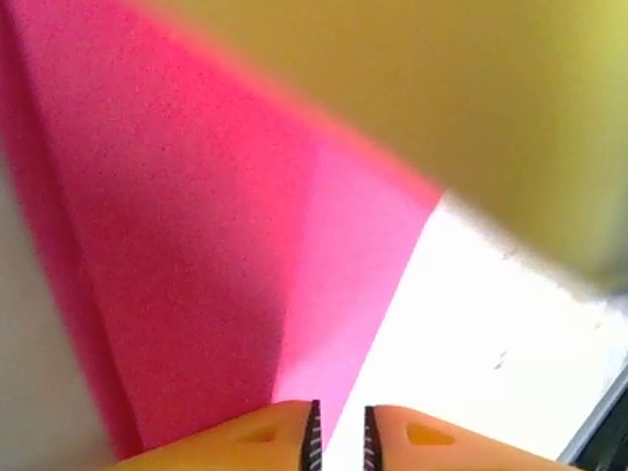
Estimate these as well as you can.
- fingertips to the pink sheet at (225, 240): 0.03 m
